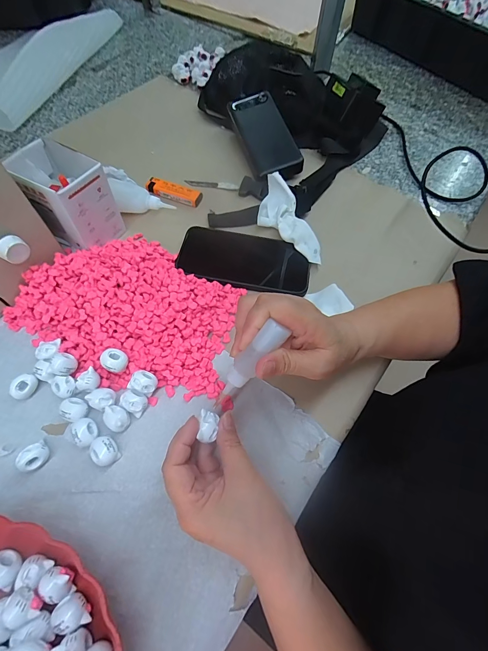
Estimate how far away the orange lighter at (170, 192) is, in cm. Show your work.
Edges: (146, 184), (201, 200)
Actual size ~ 8.2 cm
Apparent size = sqrt((201 - 146)**2 + (200 - 184)**2) = 57 px
Focal length ~ 320 px
Depth = focal length * actual size / apparent size = 320 * 8.2 / 57 = 46.0 cm
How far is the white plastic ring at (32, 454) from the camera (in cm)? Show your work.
Edges: (16, 468), (48, 447)
Actual size ~ 3.4 cm
Apparent size = sqrt((48 - 16)**2 + (468 - 447)**2) = 38 px
Depth = focal length * actual size / apparent size = 320 * 3.4 / 38 = 28.6 cm
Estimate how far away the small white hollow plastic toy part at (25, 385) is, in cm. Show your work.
Edges: (9, 387), (37, 387)
Actual size ~ 2.8 cm
Apparent size = 37 - 9 = 28 px
Depth = focal length * actual size / apparent size = 320 * 2.8 / 28 = 32.0 cm
